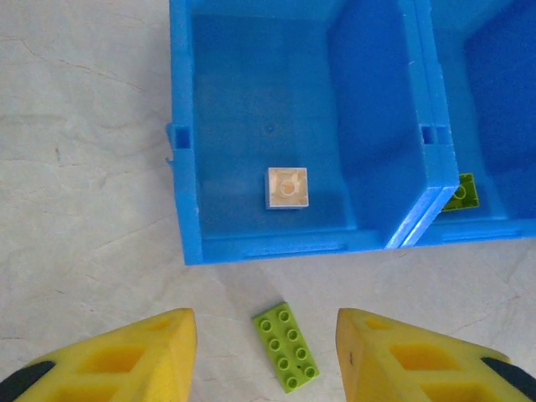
Q: Figure out the length of the loose green brick. (Unit: inches) Number only.
A: 2.5
Q: What distance is the worktop from the camera at? (Unit: inches) Number only.
A: 10.2
Q: For my lab report, what is the width of the loose green brick? (Unit: inches) Number only.
A: 1.2
Q: What's the range from the camera to the tray? (Unit: inches) Number only.
A: 6.7
